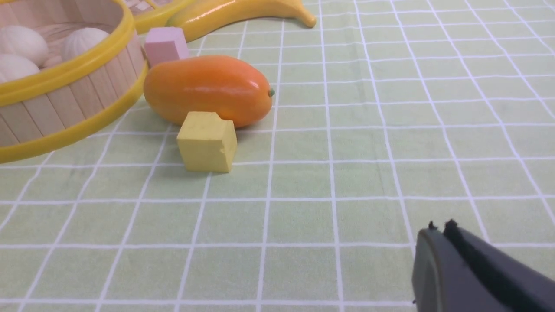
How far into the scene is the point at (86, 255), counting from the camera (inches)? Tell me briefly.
Measured from the camera, the point at (86, 255) is 10.3 in away.
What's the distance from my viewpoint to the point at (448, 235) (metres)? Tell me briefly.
The estimated depth of the point at (448, 235) from the camera is 0.097 m.
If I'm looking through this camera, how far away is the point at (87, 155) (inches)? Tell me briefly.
The point at (87, 155) sits 13.2 in from the camera.
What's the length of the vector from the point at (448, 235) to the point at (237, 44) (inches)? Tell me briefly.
As the crow flies, the point at (448, 235) to the point at (237, 44) is 16.2 in.
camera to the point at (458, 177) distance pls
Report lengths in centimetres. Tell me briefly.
The range from the camera to the point at (458, 177) is 28.7 cm.
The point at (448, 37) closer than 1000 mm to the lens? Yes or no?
yes
